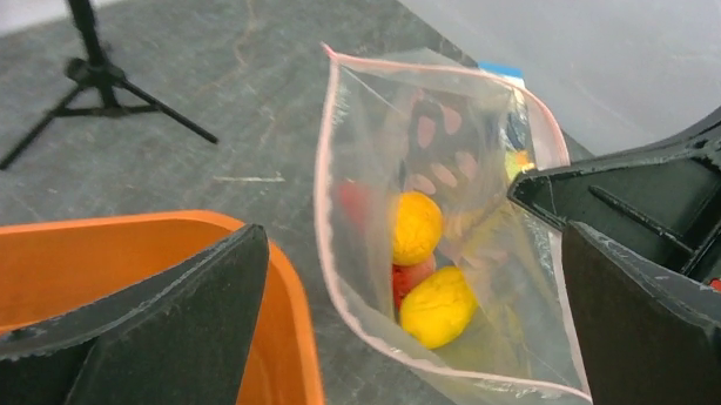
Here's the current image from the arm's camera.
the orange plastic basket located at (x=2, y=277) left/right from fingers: Left by 24.2 centimetres.
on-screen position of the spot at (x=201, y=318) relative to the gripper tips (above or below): Below.
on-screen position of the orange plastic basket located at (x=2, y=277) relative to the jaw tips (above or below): Below.
